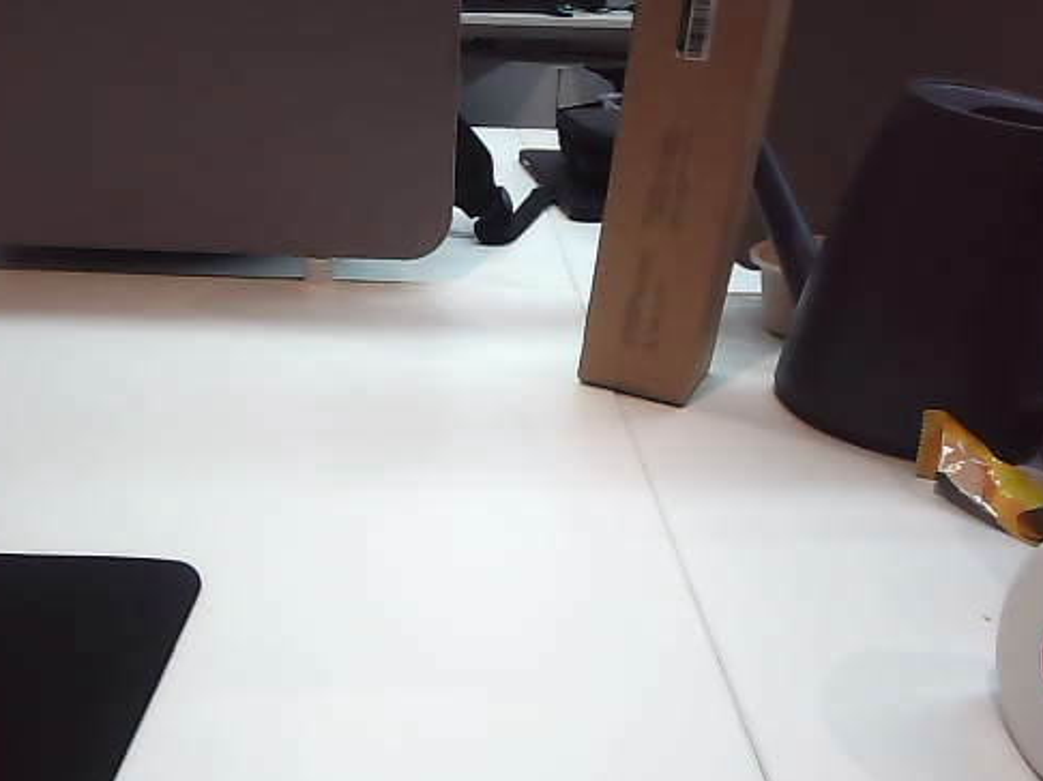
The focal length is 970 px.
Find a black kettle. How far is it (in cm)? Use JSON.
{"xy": [936, 258], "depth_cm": 48.6}
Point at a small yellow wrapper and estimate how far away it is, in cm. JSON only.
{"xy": [988, 473], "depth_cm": 48.0}
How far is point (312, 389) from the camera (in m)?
0.577
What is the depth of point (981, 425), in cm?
50.3
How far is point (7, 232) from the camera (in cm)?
73.1
